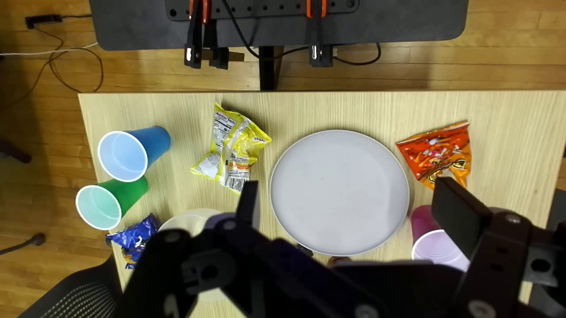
How far is point x=434, y=25 from where the picture was taken?
~0.530m
Estimate the camera's range to the round light-grey plate near x=339, y=192.
~0.630m
How much extra depth does point x=422, y=74 have over the crumpled yellow snack bag near x=232, y=152?
~0.606m
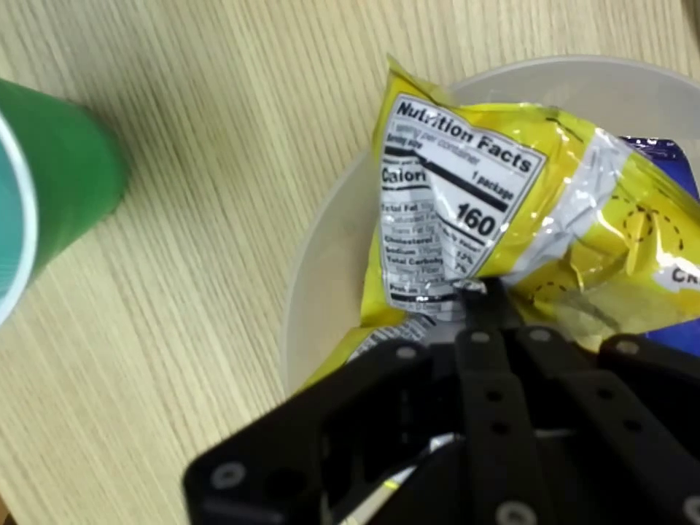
How far is the yellow snack bag near x=535, y=208 from where the picture was taken?
~0.148m
Estimate the camera's range to point x=314, y=285.
~0.188m
How much extra depth does point x=639, y=210 have over point x=391, y=362?
~0.032m
